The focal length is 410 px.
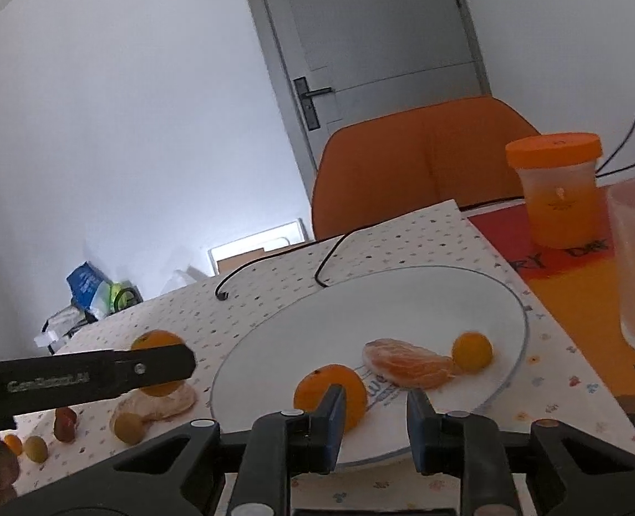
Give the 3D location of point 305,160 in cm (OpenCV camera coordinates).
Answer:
(-5.5, -41.3, 173.4)

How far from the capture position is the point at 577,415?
17.2cm

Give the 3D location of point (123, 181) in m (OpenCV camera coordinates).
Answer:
(-0.947, -0.383, 1.840)

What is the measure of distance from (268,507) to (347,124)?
1.73 meters

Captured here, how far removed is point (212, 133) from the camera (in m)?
1.75

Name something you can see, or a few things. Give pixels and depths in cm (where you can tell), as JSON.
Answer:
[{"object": "orange-lidded jar", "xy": [558, 185], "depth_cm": 34.0}, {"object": "peeled mandarin", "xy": [167, 405]}]

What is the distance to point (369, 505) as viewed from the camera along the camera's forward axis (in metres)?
0.18

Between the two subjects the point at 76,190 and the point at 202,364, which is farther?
the point at 76,190

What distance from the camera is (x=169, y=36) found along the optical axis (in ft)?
5.29

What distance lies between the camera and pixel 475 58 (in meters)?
1.53

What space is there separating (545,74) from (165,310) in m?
1.22

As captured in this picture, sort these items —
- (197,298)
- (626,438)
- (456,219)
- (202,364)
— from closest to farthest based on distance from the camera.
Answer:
(626,438)
(202,364)
(456,219)
(197,298)

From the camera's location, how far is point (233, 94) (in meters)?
1.69

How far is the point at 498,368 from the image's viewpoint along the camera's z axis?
194 millimetres

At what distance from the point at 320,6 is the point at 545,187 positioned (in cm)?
155.0

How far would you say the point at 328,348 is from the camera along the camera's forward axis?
0.31 m

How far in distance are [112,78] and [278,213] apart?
3.521ft

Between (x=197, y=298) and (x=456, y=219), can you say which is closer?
(x=456, y=219)
